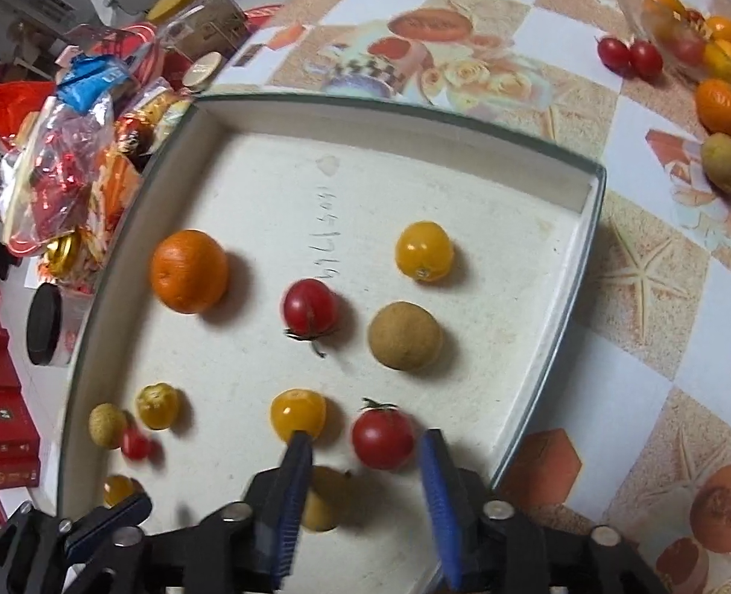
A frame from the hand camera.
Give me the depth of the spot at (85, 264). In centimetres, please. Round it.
47 cm

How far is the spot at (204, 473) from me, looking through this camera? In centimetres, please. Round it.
15 cm

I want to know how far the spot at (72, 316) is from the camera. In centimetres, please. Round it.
31 cm

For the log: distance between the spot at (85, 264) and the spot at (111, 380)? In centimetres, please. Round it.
42 cm

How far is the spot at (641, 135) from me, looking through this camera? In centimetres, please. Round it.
13 cm

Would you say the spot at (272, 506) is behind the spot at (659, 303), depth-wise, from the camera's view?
nope

